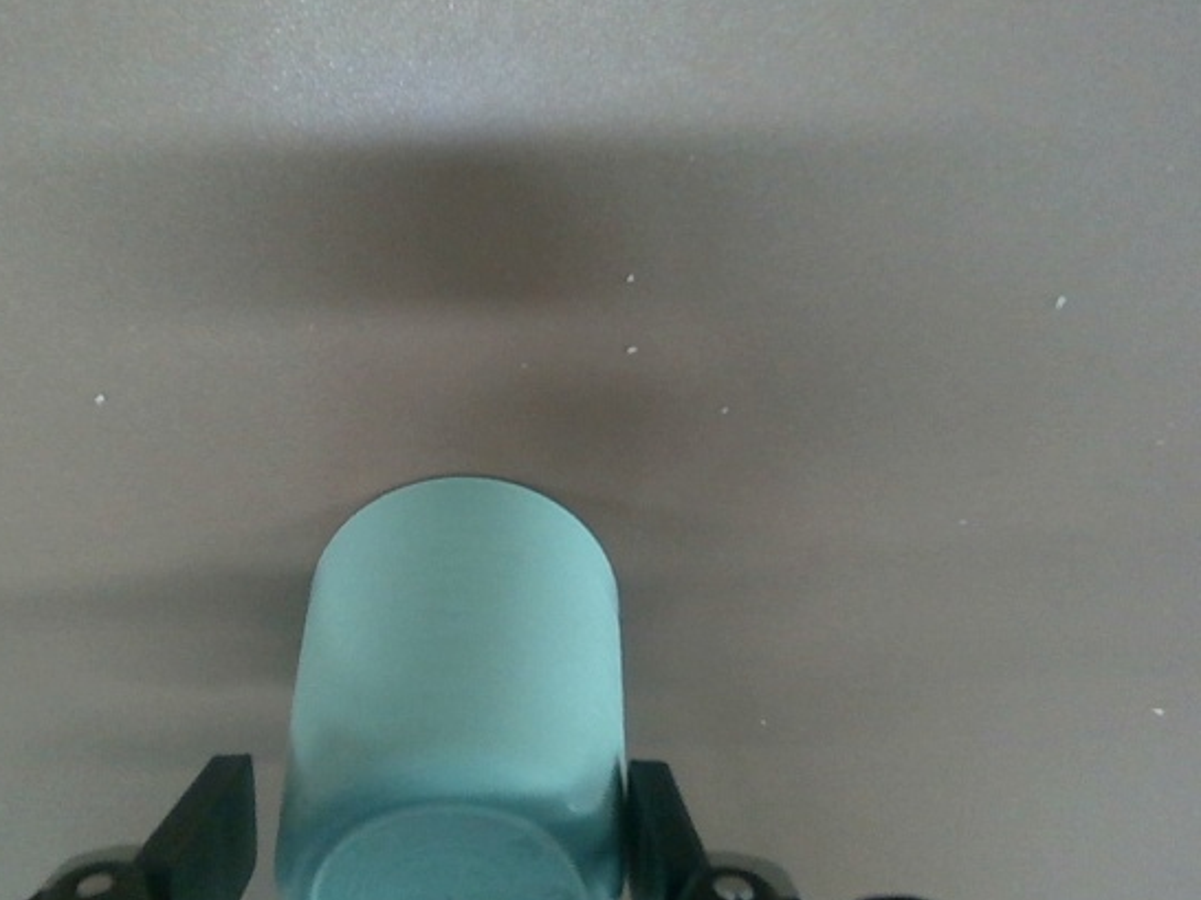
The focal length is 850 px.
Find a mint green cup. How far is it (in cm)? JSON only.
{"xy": [449, 863], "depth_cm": 13.0}
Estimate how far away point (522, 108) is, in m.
0.161
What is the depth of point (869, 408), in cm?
18.5
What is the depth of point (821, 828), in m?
0.235
